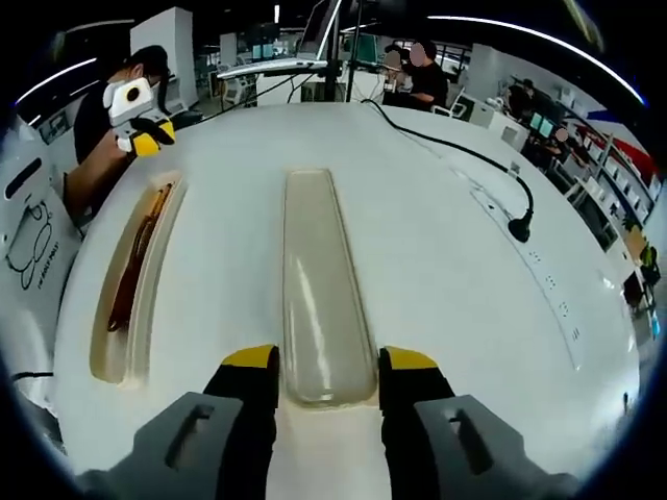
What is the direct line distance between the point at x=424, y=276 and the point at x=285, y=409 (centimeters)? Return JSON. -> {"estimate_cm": 14.3}
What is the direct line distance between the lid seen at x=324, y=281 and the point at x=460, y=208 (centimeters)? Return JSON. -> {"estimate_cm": 20.0}
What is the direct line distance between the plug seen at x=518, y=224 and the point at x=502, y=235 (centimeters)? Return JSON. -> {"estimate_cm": 3.6}
